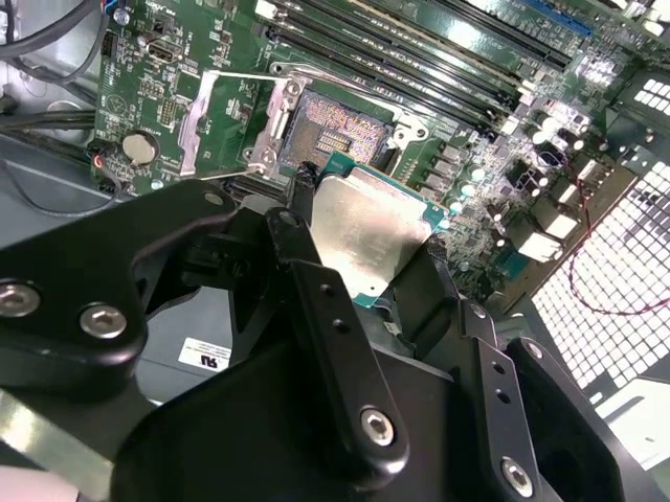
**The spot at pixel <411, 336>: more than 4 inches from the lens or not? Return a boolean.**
true

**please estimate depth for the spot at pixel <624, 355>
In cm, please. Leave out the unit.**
20.8

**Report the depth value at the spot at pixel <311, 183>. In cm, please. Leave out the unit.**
14.0

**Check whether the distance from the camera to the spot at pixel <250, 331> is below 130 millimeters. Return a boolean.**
true

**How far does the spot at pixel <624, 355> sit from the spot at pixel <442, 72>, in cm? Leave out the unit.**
17.9

